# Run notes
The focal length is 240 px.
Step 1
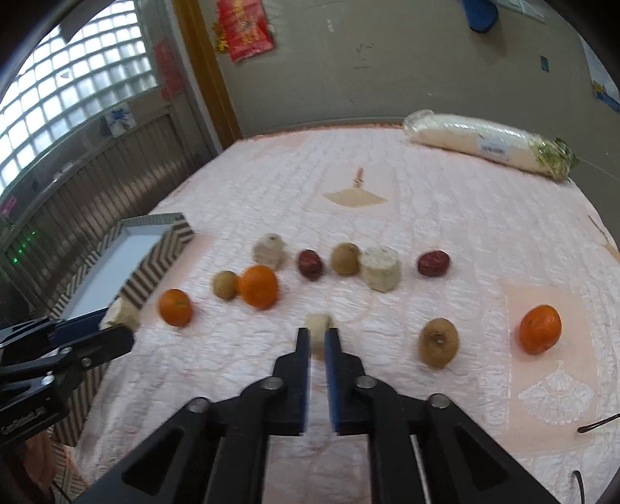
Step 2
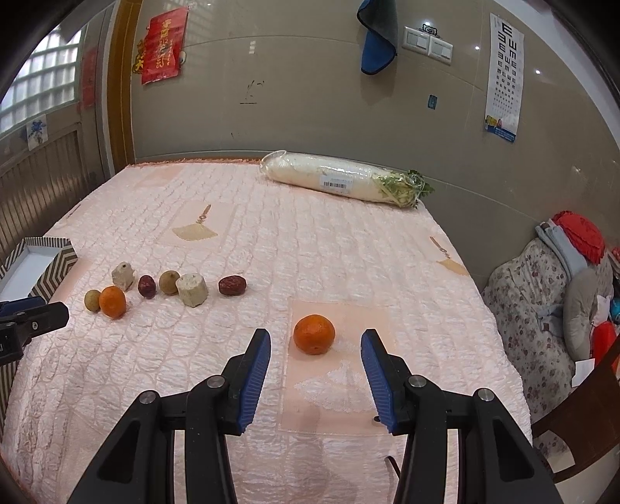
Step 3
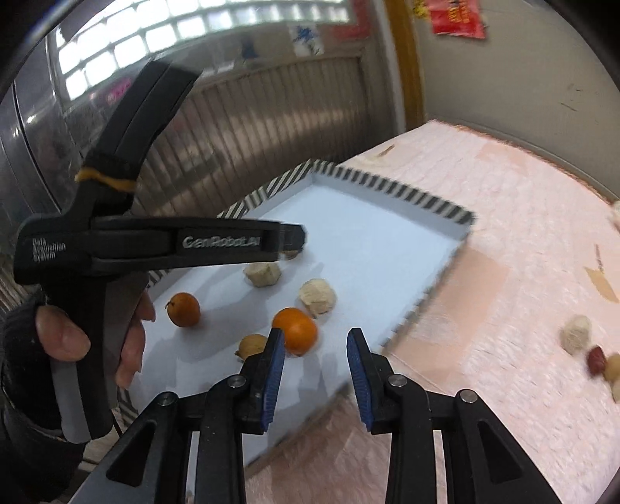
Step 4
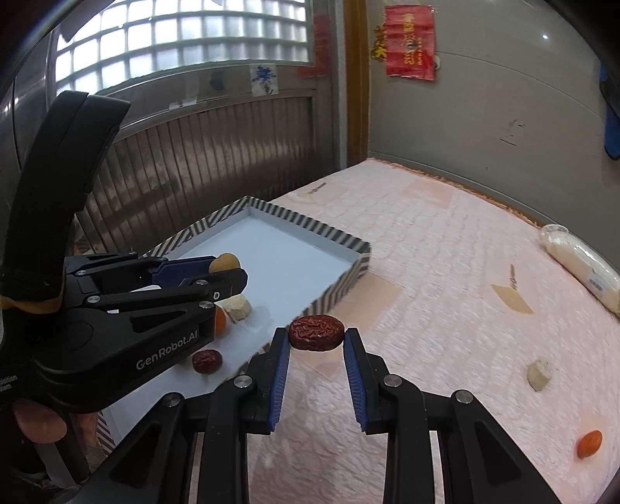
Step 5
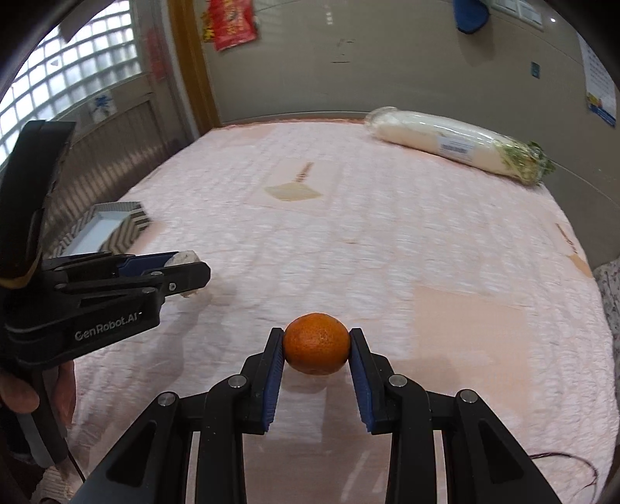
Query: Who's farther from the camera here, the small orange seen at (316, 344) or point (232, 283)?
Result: I'd go with point (232, 283).
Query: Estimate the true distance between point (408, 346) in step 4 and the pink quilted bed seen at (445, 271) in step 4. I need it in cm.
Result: It's about 12.8 cm.
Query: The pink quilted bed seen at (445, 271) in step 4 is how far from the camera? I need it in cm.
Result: The depth is 27.1 cm.
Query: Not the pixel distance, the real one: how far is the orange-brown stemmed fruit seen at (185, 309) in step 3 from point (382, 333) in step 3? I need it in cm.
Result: approx 16.3 cm
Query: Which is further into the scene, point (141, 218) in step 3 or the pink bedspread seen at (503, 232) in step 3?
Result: The pink bedspread seen at (503, 232) in step 3 sits farther back.
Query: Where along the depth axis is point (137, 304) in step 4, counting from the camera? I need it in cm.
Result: Roughly 8.5 cm from the viewpoint.
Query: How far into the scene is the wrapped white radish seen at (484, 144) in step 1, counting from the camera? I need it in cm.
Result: 25.7 cm, roughly.
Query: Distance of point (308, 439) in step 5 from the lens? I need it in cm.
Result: The depth is 11.3 cm.
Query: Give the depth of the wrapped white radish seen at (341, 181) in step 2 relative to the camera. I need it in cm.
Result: The wrapped white radish seen at (341, 181) in step 2 sits about 41.0 cm away.
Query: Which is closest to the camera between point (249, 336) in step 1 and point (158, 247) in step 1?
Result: It's point (249, 336) in step 1.
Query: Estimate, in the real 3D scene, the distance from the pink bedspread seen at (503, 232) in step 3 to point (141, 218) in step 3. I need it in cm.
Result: They're about 29.4 cm apart.
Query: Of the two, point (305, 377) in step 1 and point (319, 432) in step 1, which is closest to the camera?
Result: Looks like point (305, 377) in step 1.
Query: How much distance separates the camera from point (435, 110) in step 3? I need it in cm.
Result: Approximately 54.2 cm.
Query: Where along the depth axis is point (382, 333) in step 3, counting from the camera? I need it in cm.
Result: That's 16.1 cm.
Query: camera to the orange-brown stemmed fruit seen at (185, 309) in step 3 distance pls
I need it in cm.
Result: Roughly 18.7 cm.
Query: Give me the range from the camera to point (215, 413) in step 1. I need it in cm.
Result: 6.4 cm from the camera.
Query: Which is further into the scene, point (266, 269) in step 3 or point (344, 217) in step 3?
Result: Point (344, 217) in step 3 is more distant.
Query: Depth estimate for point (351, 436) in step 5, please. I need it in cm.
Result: Estimated at 11.2 cm.
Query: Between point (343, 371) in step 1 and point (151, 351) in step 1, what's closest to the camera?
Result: It looks like point (343, 371) in step 1 is nearer.
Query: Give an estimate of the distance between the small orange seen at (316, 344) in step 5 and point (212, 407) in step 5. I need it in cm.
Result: 5.4 cm or so.
